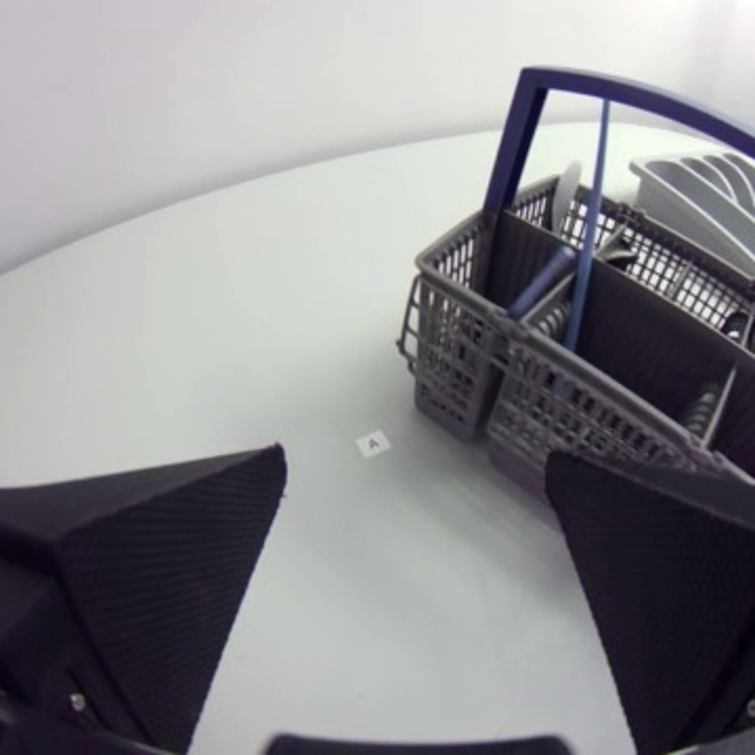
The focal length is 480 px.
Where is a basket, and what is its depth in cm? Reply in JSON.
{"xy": [481, 263], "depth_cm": 26.7}
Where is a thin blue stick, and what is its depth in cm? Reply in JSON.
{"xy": [577, 300], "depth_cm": 23.6}
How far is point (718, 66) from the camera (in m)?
0.791
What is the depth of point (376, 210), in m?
0.470
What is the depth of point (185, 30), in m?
0.366
